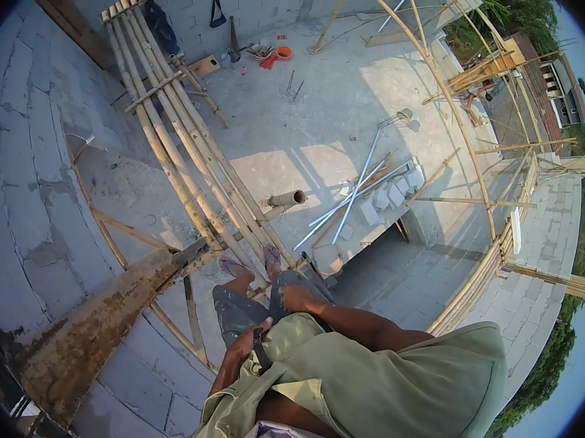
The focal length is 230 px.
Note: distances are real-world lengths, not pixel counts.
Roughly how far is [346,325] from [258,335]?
0.676 ft

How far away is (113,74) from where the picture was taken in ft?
4.685

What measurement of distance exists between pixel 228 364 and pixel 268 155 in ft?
8.529

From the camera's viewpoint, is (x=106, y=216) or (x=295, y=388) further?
(x=106, y=216)

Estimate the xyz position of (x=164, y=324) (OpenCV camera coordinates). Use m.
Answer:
(-0.546, 0.453, 0.774)

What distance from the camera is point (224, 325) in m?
0.655

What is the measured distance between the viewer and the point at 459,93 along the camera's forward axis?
3676 millimetres

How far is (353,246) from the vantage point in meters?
3.245

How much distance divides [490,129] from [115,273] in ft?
23.370

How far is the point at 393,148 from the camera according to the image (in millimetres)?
3234

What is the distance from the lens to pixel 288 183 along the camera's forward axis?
2959 mm

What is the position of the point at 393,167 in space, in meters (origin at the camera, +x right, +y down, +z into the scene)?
(1.559, -0.793, 3.170)

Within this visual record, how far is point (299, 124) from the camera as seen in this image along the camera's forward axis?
298.3 cm

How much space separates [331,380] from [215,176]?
1262mm

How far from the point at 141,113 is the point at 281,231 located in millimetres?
2216

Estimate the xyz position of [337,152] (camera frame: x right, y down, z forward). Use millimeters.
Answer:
(635, -938, 3062)

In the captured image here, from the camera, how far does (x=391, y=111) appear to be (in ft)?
10.819

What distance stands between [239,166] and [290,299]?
2539mm

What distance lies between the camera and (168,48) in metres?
1.626
